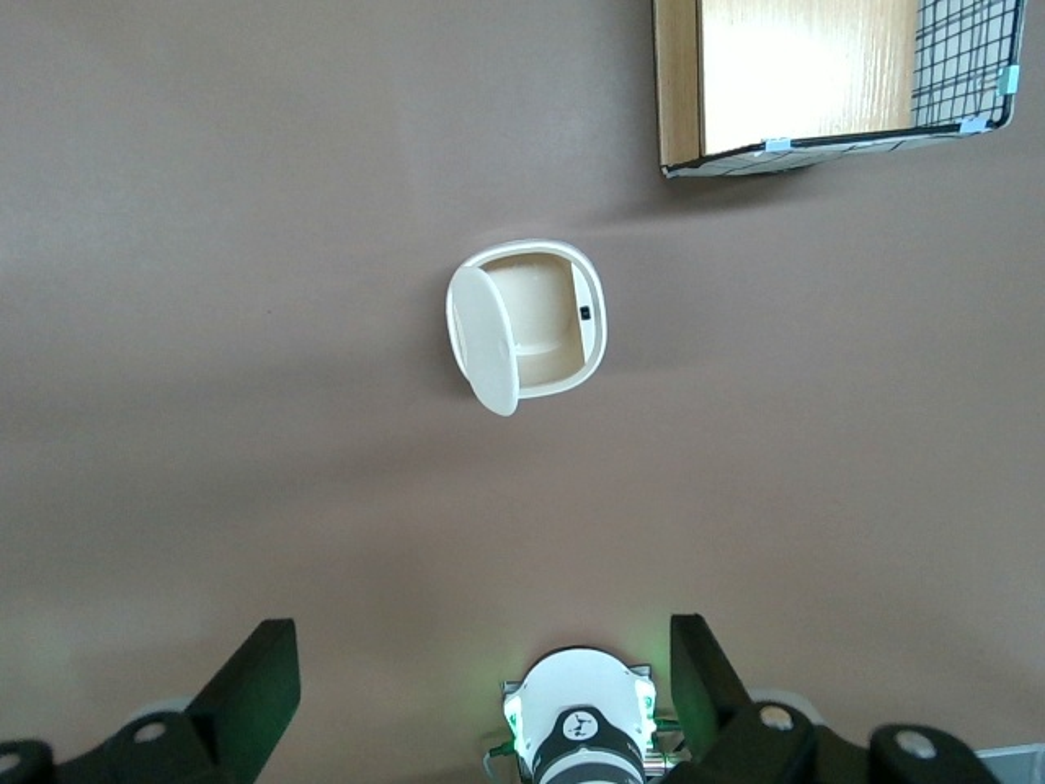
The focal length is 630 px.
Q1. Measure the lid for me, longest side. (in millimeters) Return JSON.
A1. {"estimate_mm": 123}

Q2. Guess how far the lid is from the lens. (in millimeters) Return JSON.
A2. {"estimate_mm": 525}

